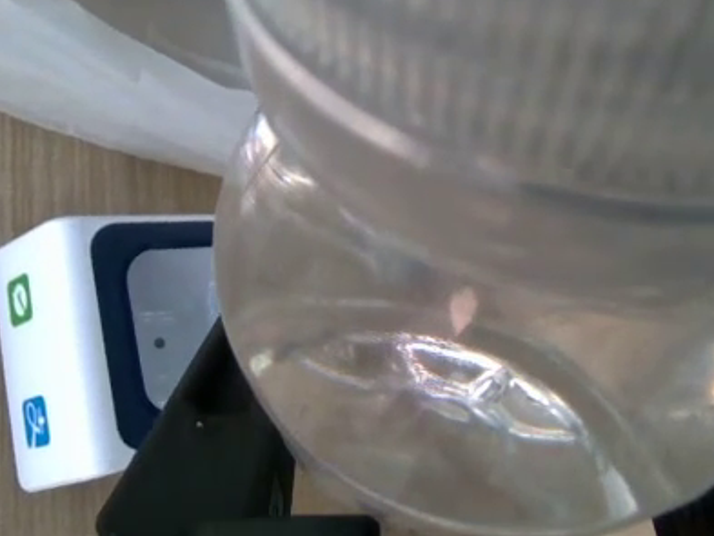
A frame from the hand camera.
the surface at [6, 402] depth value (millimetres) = 217
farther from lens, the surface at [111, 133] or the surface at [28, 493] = surface at [111, 133]
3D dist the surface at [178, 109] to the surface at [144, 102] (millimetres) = 15
